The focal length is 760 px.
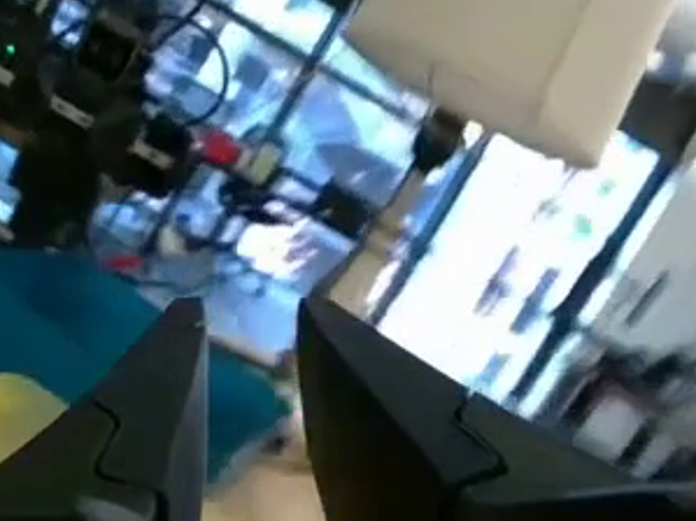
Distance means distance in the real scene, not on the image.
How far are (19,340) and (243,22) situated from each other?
405.7cm

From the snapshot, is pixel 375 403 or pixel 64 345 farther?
pixel 64 345

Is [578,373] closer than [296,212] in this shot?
Yes

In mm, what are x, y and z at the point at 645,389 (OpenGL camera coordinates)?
(1393, -609, -4022)

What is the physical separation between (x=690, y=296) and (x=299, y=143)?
2.238 m

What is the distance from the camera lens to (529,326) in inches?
180.33

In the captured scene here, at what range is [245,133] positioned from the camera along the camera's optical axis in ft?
14.478

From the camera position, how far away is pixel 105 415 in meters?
0.069

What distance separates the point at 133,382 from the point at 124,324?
63.4cm

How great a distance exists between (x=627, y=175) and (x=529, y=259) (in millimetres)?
695

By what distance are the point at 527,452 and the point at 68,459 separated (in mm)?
39

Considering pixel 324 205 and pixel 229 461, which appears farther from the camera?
pixel 324 205

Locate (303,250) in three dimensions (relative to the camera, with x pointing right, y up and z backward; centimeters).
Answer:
(-27.9, 6.6, -460.1)

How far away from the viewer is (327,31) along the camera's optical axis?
14.372 ft

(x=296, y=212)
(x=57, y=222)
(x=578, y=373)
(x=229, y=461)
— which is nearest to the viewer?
(x=229, y=461)

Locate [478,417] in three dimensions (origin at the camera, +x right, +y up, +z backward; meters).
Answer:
(0.012, -0.015, -0.077)

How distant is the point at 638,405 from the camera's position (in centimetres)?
396.7

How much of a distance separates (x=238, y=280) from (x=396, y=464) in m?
4.537

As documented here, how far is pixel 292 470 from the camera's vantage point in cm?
70.8

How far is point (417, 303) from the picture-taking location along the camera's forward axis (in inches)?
182.48

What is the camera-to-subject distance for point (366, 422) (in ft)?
0.282

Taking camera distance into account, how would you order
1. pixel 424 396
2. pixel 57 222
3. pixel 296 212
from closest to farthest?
pixel 424 396 < pixel 57 222 < pixel 296 212

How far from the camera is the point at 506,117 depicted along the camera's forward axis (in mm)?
625
